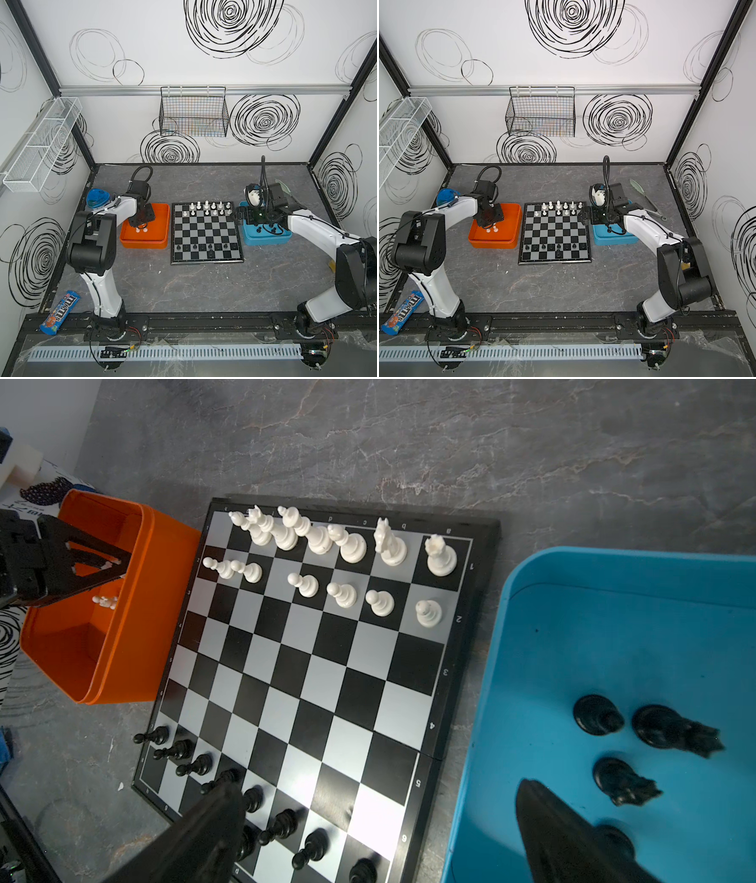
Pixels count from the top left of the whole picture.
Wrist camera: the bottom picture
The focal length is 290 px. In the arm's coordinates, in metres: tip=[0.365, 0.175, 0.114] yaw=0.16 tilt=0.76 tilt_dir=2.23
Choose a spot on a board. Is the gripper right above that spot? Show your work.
Board: pixel (332, 689)
Going straight down, the gripper lands at: (434, 747)
Error right in the image ≈ -0.072 m
Error up in the image ≈ 0.033 m
Image right, in the arm's axes = (cos(yaw), sin(yaw)) = (cos(0.16), sin(0.16)) = (0.987, 0.159)
Image up, in the arm's axes = (-sin(yaw), cos(yaw)) = (-0.159, 0.987)
Move = error right · image right + error up · image up = -0.072 · (0.987, 0.159) + 0.033 · (-0.159, 0.987) = (-0.076, 0.021) m
Goal = tip + move = (0.365, 0.175) + (-0.076, 0.021) = (0.289, 0.196) m
Distance to move = √((-0.076)² + 0.021²) = 0.079 m
Lined up (within 0.02 m)? 0.079 ≥ 0.02, so no
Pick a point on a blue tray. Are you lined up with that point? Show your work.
Blue tray: pixel (642, 564)
Going straight down, the gripper lands at: (434, 747)
Error right in the image ≈ 0.097 m
Error up in the image ≈ 0.079 m
Image right, in the arm's axes = (cos(yaw), sin(yaw)) = (cos(0.16), sin(0.16)) = (0.987, 0.159)
Image up, in the arm's axes = (-sin(yaw), cos(yaw)) = (-0.159, 0.987)
Move = error right · image right + error up · image up = 0.097 · (0.987, 0.159) + 0.079 · (-0.159, 0.987) = (0.083, 0.093) m
Goal = tip + move = (0.365, 0.175) + (0.083, 0.093) = (0.448, 0.268) m
Distance to move = √(0.083² + 0.093²) = 0.125 m
Lined up (within 0.02 m)? 0.125 ≥ 0.02, so no
